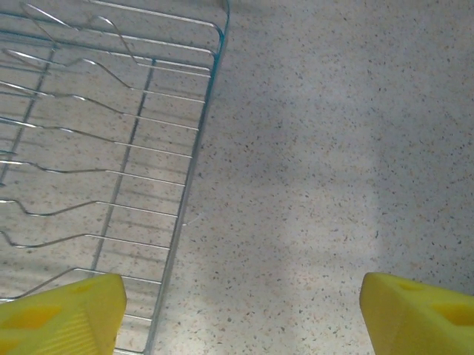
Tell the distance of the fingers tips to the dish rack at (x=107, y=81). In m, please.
0.317
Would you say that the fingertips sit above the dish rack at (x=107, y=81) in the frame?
no
